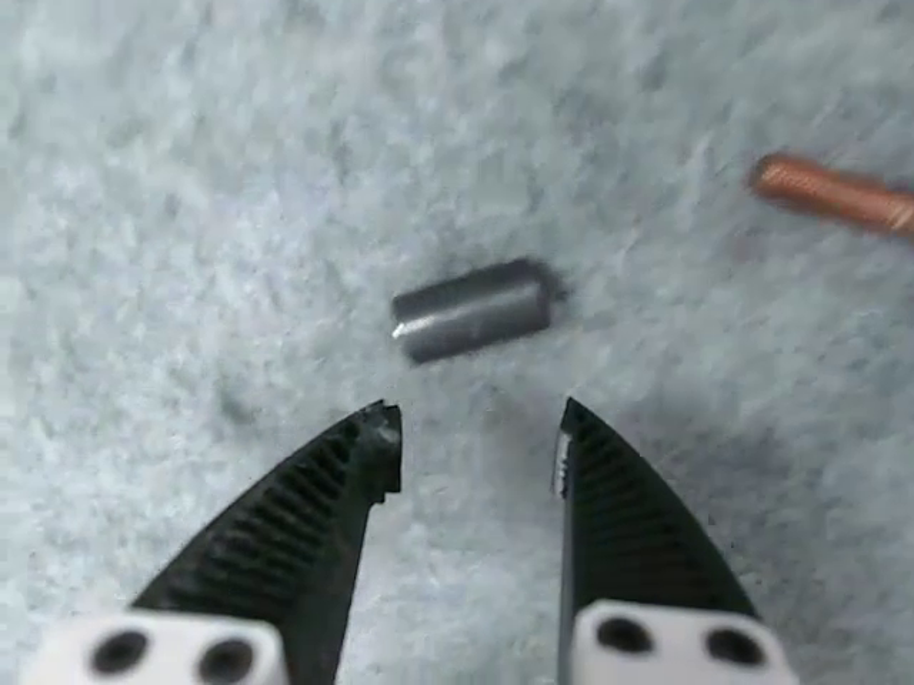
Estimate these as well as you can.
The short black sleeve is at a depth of 6 in.
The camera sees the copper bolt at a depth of 5 in.
